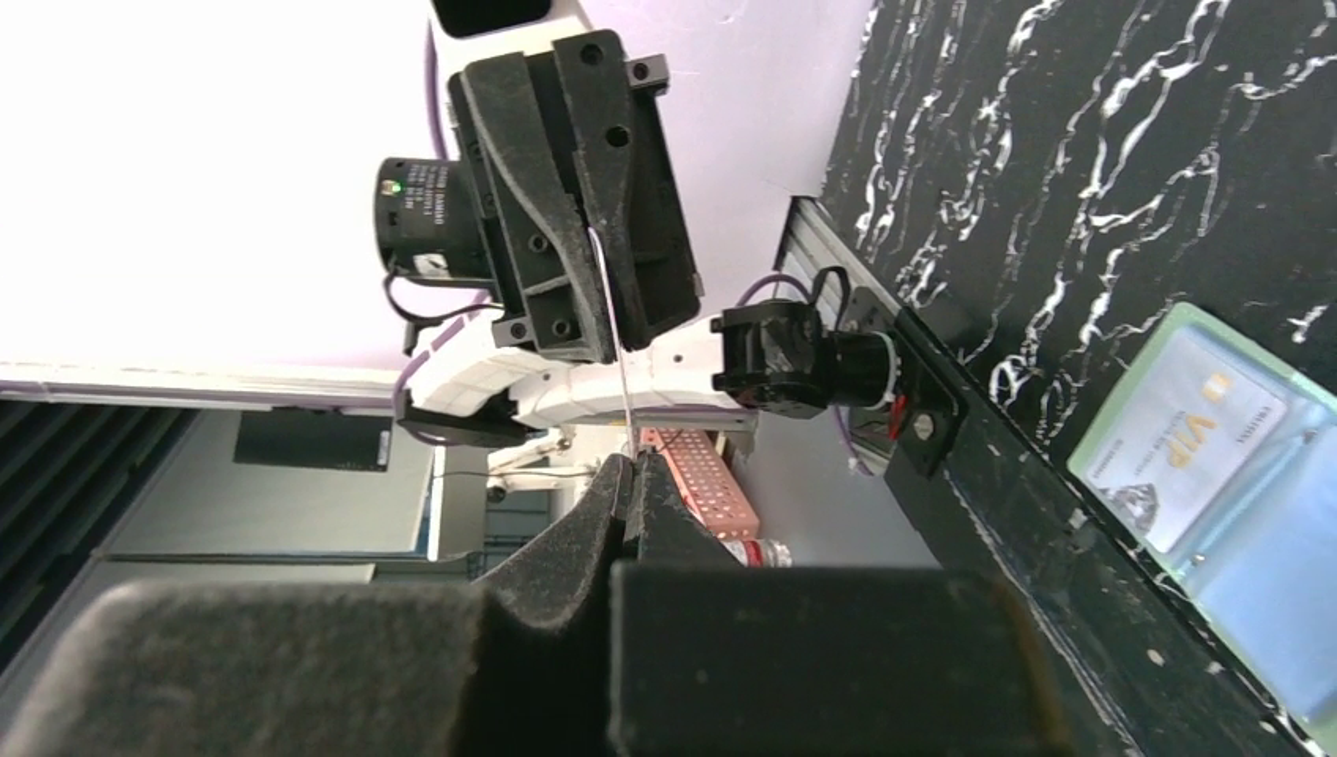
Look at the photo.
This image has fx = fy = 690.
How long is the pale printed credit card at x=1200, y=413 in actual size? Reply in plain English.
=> Maybe 8.4 cm.
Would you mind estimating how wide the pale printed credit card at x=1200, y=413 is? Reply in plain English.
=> That'd be about 5.4 cm.
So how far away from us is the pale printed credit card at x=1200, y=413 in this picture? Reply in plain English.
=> Somewhere near 29.3 cm.
